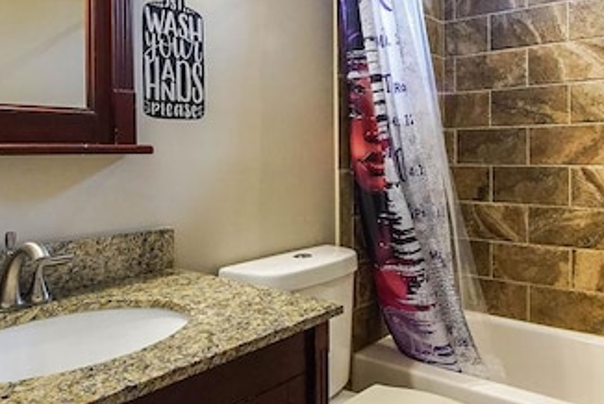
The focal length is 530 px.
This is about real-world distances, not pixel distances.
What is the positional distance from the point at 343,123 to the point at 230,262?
2.26 ft

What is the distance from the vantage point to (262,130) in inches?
67.6

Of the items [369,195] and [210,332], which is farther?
[369,195]

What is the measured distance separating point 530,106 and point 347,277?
46.1 inches

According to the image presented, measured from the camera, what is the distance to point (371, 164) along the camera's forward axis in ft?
6.06

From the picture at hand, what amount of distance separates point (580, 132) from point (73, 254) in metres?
1.89

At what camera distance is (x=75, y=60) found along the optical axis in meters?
1.29

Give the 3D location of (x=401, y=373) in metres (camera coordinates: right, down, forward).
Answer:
(0.35, 0.58, 1.86)

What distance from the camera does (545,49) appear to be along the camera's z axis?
2123 millimetres

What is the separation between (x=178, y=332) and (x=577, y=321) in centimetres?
182

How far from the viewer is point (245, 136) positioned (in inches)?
65.6

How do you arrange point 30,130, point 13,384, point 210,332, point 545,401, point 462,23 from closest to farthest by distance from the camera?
point 13,384, point 210,332, point 30,130, point 545,401, point 462,23

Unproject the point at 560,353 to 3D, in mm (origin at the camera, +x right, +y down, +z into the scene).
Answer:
(1067, 614, 2148)

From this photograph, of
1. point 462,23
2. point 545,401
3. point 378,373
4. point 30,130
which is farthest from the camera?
point 462,23

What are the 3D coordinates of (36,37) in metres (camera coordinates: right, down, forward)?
(-0.60, -0.38, 1.23)

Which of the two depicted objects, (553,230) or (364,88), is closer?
(364,88)

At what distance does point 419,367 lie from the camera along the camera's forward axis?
185cm

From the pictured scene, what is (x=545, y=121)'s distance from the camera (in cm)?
216

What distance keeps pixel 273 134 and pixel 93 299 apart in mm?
771

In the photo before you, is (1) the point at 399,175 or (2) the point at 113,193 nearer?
(2) the point at 113,193

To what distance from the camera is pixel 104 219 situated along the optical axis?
1.36 m

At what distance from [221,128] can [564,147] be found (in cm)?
144

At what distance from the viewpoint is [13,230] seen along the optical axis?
4.01 ft
